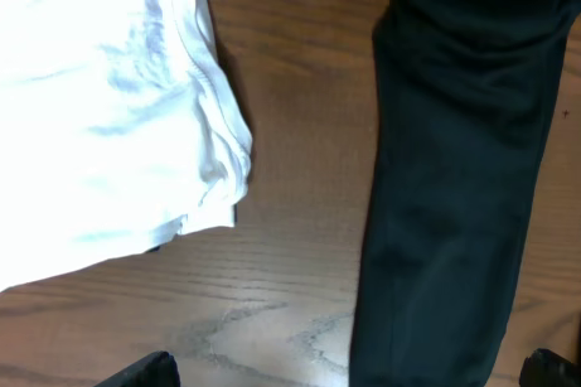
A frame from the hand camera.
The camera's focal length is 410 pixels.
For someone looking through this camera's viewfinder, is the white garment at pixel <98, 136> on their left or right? Left
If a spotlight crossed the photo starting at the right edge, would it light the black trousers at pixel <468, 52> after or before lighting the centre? Before
